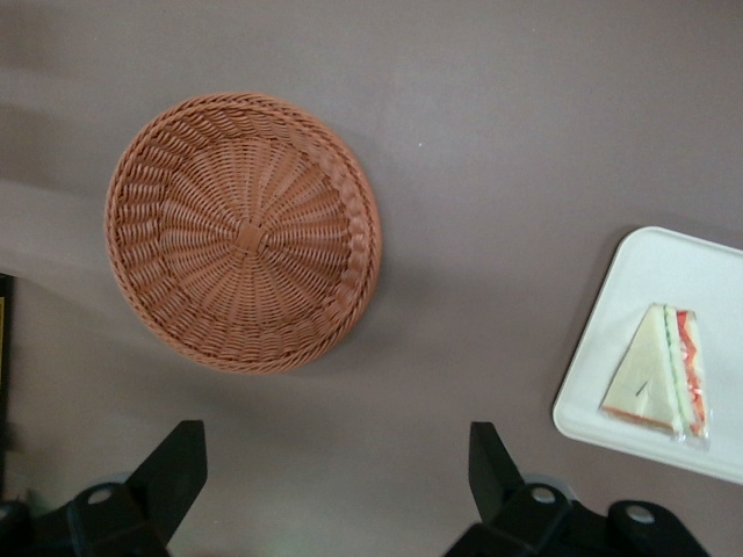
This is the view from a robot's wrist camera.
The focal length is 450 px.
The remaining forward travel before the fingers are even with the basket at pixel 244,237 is 35.6 cm.
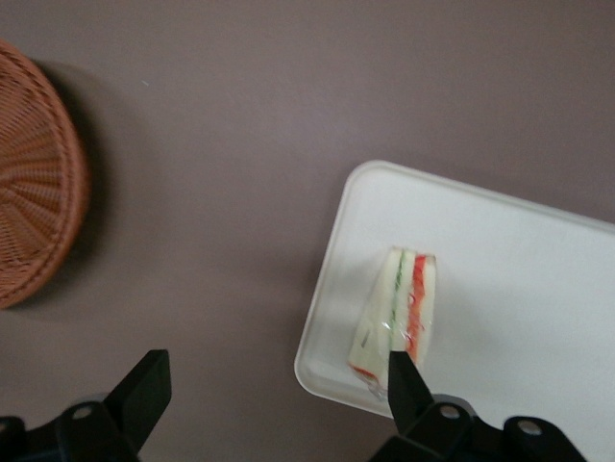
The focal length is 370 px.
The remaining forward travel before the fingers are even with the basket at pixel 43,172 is 26.4 cm.
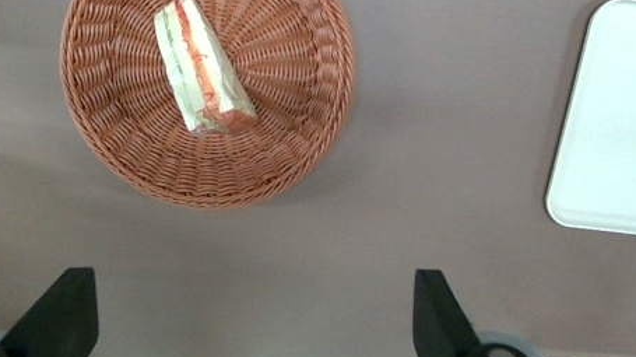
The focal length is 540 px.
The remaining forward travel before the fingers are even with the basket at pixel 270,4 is 42.2 cm.
